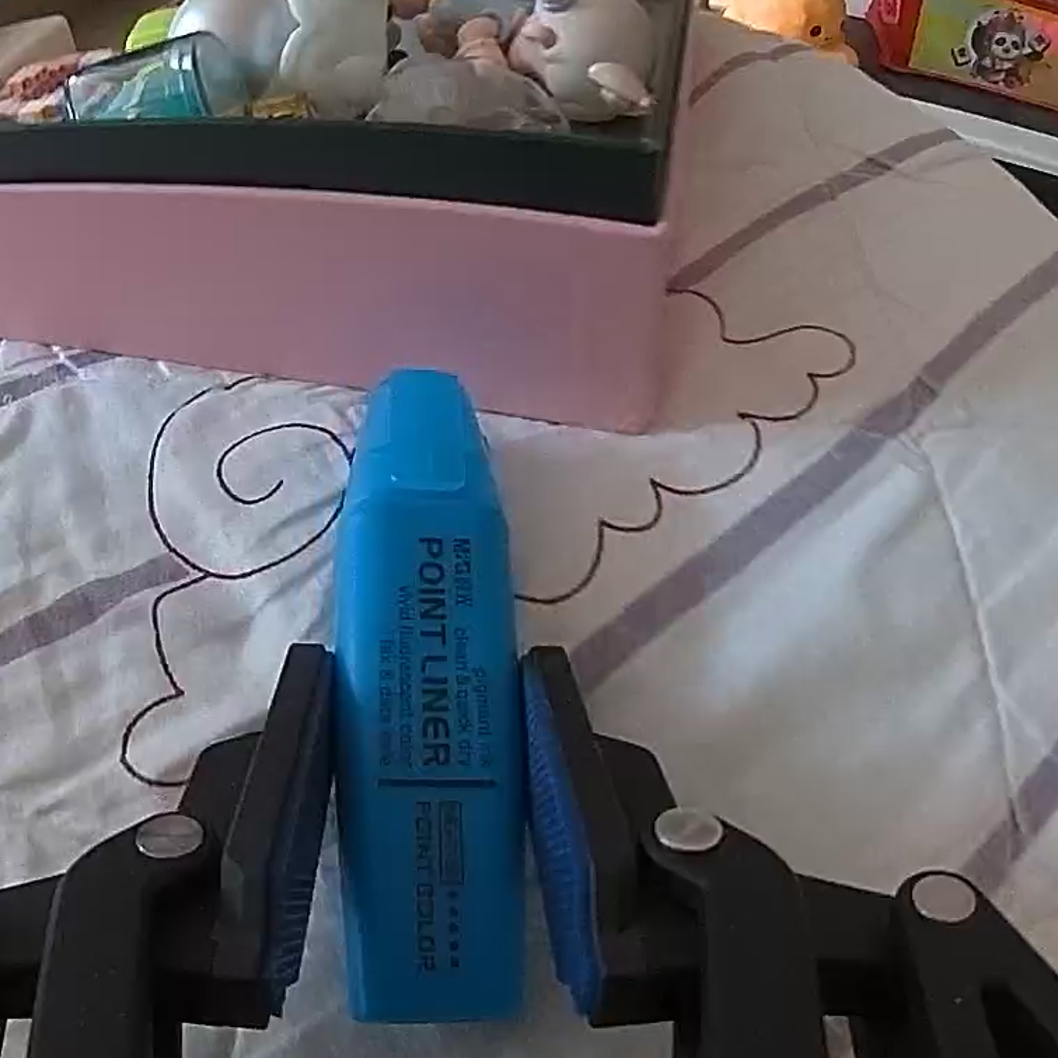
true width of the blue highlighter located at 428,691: 23 mm.
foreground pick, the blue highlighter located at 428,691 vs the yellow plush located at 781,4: The blue highlighter.
